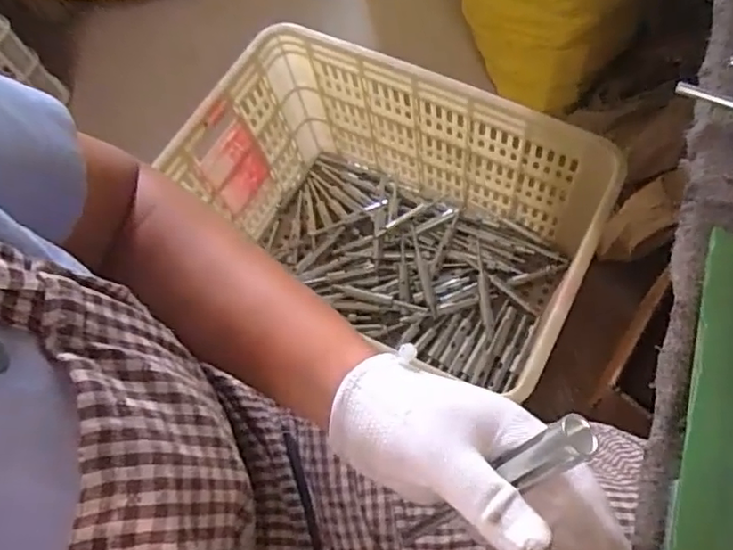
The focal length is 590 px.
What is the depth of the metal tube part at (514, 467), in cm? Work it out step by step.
Endpoints: (401, 535), (596, 437)
Physical span ≈ 10.0 cm
Span in pixels = √((596 − 401)² + (535 − 437)²) = 218 px
Distance from the camera = focal length × physical span ÷ span in pixels = 590 × 10.0 ÷ 218 = 27.1 cm
